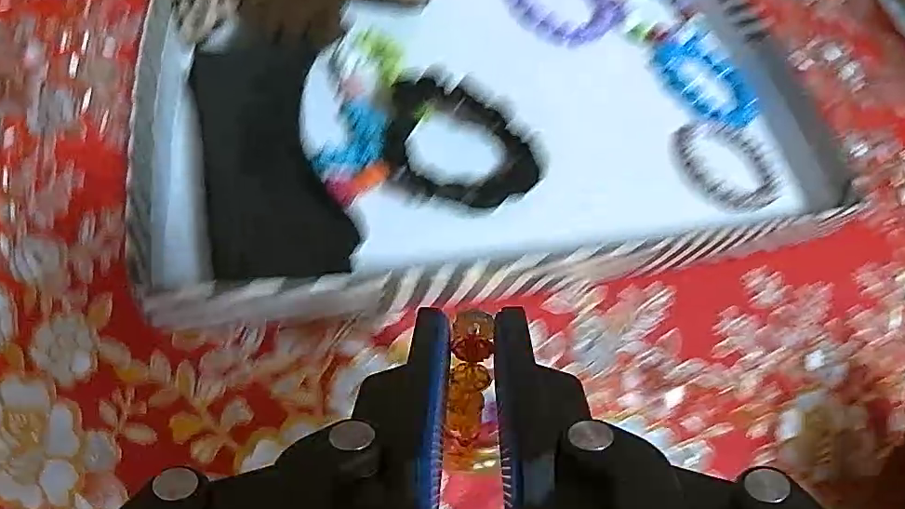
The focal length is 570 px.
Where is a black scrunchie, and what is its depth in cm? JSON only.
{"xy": [517, 171], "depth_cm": 23.7}
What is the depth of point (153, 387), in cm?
16.1
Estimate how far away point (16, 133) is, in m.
0.192
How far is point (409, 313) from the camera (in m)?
0.201
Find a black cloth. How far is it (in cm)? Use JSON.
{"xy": [274, 218], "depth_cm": 17.2}
